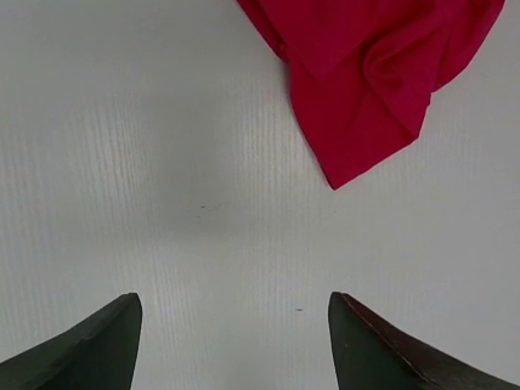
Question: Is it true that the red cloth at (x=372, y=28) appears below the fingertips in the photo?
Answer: No.

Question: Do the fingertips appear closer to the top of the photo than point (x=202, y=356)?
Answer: Yes.

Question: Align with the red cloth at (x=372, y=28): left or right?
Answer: Looks like right.

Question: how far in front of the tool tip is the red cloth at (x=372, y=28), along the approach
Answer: 8.2 inches ahead.

